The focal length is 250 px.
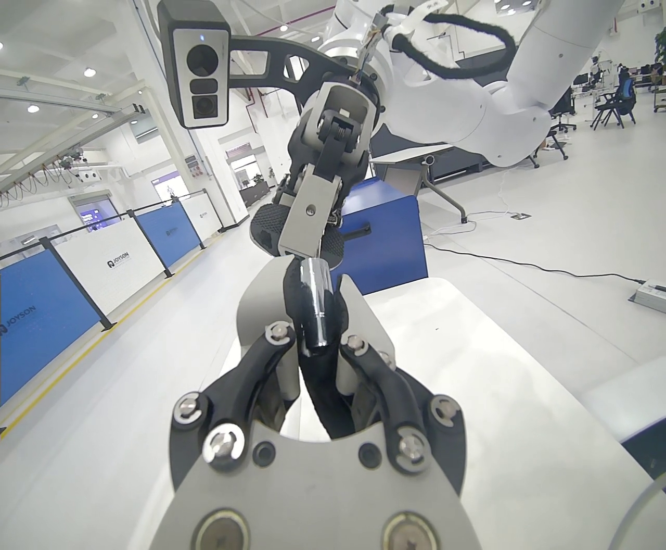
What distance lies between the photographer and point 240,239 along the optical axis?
4932 millimetres

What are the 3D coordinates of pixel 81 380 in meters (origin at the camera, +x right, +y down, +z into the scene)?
(-2.017, 0.858, 1.983)

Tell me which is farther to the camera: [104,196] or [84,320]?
[104,196]

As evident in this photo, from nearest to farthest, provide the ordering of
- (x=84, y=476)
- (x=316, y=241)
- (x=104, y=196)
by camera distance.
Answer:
(x=316, y=241) → (x=84, y=476) → (x=104, y=196)

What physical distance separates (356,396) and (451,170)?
4676mm

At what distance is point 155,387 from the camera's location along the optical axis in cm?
160.0

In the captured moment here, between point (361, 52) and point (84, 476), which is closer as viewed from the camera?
point (361, 52)

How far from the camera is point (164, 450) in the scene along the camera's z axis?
45.05 inches

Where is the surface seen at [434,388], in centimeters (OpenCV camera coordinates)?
(18.3, 17.2, 38.6)

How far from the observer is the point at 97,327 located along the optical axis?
281.8 centimetres

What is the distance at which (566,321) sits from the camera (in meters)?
1.09

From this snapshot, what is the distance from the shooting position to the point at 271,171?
7.06m

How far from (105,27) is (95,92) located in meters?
1.19

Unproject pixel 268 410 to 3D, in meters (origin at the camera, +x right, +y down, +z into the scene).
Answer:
(-0.016, 0.043, 0.081)

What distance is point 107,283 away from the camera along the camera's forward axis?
10.012 feet

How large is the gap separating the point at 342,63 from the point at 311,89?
28 mm

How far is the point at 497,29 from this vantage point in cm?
13.1

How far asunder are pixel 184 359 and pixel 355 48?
6.711 feet

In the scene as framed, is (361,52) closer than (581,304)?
Yes

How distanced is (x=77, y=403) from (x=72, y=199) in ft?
16.12

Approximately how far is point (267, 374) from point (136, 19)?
6131 mm

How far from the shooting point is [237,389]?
72 mm

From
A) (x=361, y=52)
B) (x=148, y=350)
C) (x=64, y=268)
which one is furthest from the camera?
(x=64, y=268)
